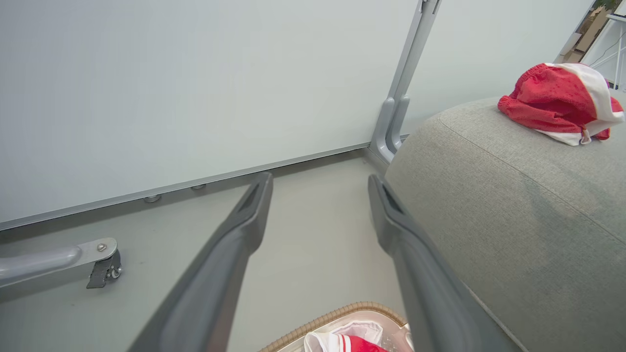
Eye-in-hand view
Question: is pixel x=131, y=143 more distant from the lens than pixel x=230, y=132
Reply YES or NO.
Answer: NO

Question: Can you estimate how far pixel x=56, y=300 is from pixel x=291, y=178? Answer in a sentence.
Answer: distance from pixel x=291, y=178 to pixel x=56, y=300 is roughly 56.4 cm

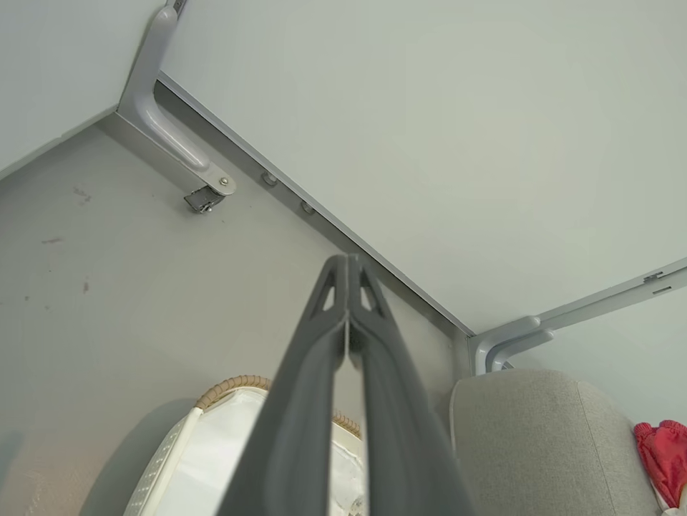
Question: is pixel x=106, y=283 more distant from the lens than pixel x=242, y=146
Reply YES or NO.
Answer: NO

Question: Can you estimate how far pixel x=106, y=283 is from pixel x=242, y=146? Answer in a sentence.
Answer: distance from pixel x=242, y=146 to pixel x=106, y=283 is roughly 34.5 cm

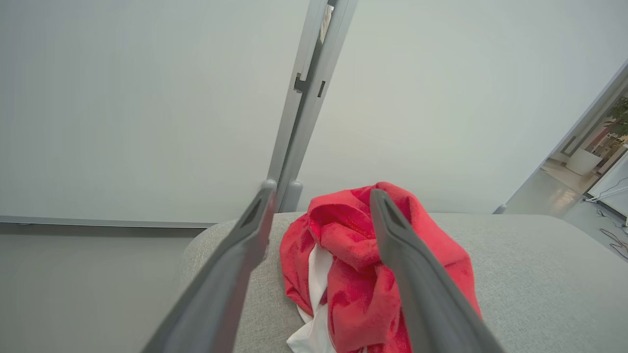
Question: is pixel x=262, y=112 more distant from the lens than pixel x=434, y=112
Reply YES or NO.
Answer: NO

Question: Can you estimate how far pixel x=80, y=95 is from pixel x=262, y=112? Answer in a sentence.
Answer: distance from pixel x=262, y=112 to pixel x=80, y=95 is roughly 31.5 cm

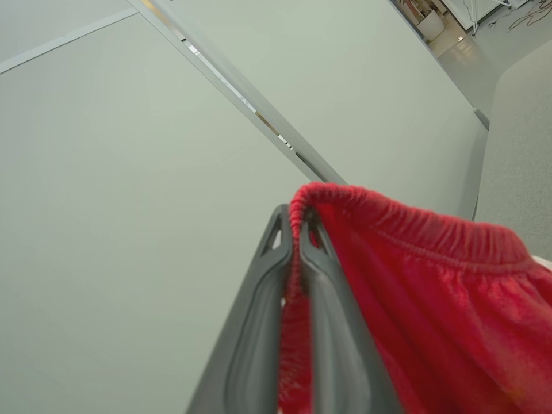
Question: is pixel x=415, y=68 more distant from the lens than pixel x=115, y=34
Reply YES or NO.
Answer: YES

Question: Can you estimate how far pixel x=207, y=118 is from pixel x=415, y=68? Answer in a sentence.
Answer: distance from pixel x=415, y=68 to pixel x=207, y=118 is roughly 92.0 cm

